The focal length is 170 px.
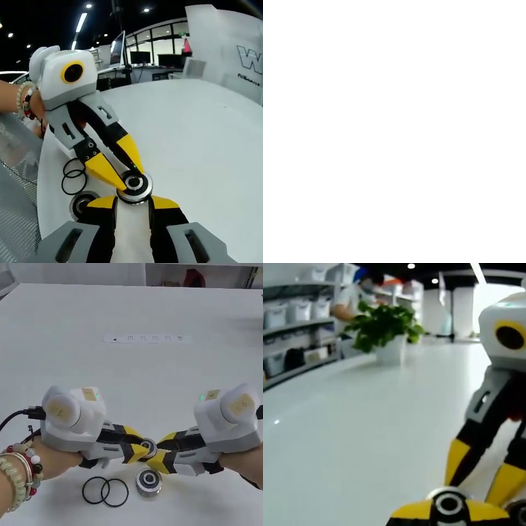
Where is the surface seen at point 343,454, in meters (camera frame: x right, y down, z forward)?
(-0.071, 0.075, 0.217)

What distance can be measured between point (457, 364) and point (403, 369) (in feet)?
0.72

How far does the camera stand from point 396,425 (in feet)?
0.89

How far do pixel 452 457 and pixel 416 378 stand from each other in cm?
39.0

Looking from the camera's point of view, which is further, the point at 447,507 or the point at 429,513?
the point at 447,507

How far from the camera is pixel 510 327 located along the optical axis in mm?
100

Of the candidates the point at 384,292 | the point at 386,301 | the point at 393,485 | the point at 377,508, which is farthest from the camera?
the point at 386,301

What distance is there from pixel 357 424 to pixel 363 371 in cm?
45.7

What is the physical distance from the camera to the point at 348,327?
29.24 inches

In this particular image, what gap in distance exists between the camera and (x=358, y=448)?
0.23 meters

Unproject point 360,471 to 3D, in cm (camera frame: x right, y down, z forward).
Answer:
(-4.2, 8.4, 18.3)

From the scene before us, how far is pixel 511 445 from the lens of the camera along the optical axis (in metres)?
0.10

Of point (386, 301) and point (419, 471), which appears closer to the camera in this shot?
point (419, 471)

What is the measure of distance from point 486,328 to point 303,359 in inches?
91.72

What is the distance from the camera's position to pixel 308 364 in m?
2.17

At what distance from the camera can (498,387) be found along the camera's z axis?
5.49 inches

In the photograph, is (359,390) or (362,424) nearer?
(362,424)

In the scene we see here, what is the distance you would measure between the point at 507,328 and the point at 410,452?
6.67 inches

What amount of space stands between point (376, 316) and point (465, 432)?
68.8 centimetres

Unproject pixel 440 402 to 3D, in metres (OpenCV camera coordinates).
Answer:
(0.089, 0.016, 0.333)

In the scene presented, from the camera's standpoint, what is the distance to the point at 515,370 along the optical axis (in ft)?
0.43

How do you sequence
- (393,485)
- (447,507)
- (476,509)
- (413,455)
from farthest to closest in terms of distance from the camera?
1. (413,455)
2. (393,485)
3. (447,507)
4. (476,509)

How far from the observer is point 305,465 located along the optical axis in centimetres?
20.4
